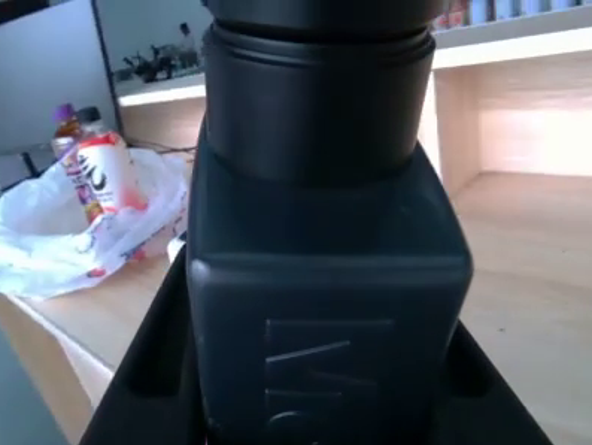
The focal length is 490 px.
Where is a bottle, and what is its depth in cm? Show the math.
Location: (103, 159)
Edge pixels: (83, 110), (123, 208)
Apparent size = √((123 − 83)² + (208 − 110)²) = 106 px
Real size ≈ 13.0 cm
Depth = focal length × real size / apparent size = 490 × 13.0 / 106 = 60.1 cm
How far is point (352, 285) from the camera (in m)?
0.059
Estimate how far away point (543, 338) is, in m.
0.349
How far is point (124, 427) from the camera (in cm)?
7.4
